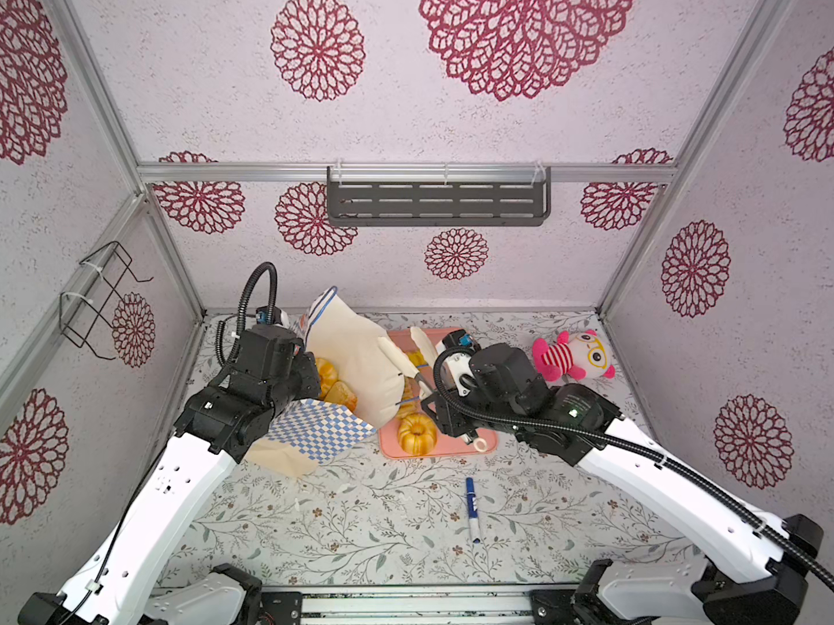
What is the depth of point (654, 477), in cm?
43.8
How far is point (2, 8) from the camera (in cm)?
63.3
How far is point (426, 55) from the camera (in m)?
0.790
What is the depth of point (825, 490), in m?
0.666
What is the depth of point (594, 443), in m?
0.454
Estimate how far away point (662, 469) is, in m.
0.440
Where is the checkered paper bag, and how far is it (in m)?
(301, 435), 0.807 m
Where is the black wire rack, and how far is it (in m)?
(86, 319), 0.774 m
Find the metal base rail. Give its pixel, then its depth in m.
(334, 613), 0.771 m
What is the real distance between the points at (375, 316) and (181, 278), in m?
0.536
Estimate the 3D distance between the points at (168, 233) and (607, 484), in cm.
117.5
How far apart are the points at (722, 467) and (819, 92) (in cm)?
66.3
